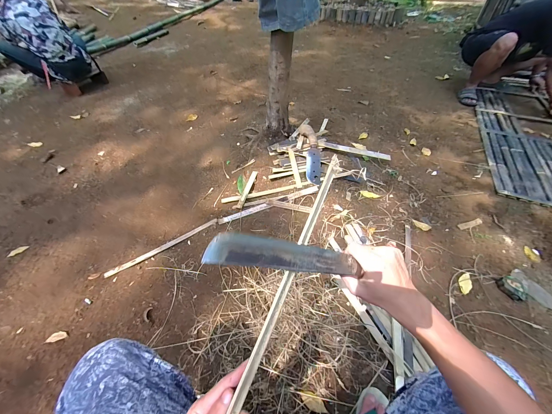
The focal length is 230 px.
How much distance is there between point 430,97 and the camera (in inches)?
82.14

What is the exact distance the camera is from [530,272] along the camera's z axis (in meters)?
0.94

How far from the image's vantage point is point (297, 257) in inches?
11.80

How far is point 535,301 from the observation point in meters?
0.86

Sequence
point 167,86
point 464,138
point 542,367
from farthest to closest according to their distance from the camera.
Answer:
point 167,86
point 464,138
point 542,367

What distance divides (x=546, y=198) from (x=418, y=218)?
0.75 meters

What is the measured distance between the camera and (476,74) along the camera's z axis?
1960 mm

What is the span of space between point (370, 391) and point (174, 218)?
989mm

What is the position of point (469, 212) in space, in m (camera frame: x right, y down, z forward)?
(0.949, 0.028, 1.151)

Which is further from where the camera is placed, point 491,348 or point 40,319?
point 40,319

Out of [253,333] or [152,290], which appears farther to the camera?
[152,290]

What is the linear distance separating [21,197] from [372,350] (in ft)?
5.88

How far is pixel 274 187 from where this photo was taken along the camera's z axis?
1181 mm

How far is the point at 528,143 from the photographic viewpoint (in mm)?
1609

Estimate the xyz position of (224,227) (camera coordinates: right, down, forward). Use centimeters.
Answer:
(-22.9, 9.4, 105.0)

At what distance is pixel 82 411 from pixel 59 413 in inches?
2.29

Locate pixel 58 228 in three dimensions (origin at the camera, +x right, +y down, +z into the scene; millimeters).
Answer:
(-1015, 102, 1091)

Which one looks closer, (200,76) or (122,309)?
(122,309)

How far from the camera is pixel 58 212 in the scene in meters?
1.16

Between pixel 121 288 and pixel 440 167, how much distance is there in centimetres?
174.7

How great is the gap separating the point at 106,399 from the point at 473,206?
1522 mm

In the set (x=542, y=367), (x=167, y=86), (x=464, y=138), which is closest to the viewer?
(x=542, y=367)

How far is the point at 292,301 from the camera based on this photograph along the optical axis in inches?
32.51
